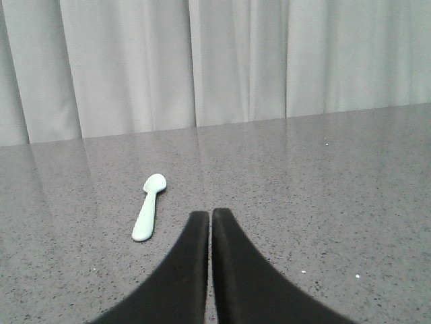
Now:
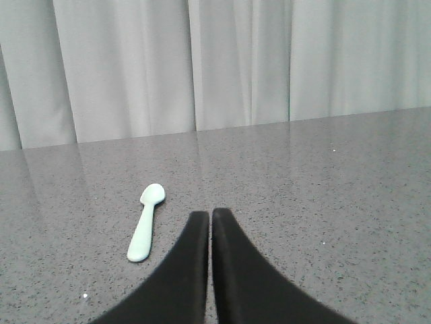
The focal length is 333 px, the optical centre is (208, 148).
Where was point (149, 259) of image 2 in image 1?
[151, 239]
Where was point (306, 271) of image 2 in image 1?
[294, 248]
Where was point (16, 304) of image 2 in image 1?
[32, 276]
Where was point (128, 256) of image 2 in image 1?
[132, 237]
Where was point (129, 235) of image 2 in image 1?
[133, 219]
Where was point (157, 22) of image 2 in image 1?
[159, 22]
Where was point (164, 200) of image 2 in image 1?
[165, 189]
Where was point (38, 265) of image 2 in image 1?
[51, 244]
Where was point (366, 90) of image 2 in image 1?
[360, 88]
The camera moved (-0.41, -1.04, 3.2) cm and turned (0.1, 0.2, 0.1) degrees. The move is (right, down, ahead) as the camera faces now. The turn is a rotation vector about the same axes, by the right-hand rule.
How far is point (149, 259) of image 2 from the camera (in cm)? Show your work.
In image 1: (151, 239)
Lens distortion: small
With the camera's turn undone = (151, 239) rotated by (-0.1, -0.2, -0.1) degrees = (150, 240)
Parallax in y = 240 - 259 = -19 px
Pixels from centre = 240 - 148 = 92 px
Depth = (focal length · move down - pixels from centre · move ahead) / parallax = (333 · (-1.04) - 92 · 3.2) / (-19) = (-346.32 - 294.4) / (-19) = -640.72 / (-19) = 33.7 cm
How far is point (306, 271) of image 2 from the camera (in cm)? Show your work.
In image 1: (294, 248)
Lens distortion: small
With the camera's turn undone = (294, 248) rotated by (-0.1, -0.2, -0.1) degrees = (293, 248)
Parallax in y = 248 - 271 = -23 px
Pixels from centre = 248 - 148 = 100 px
Depth = (focal length · move down - pixels from centre · move ahead) / parallax = (333 · (-1.04) - 100 · 3.2) / (-23) = (-346.32 - 320) / (-23) = -666.32 / (-23) = 29.0 cm
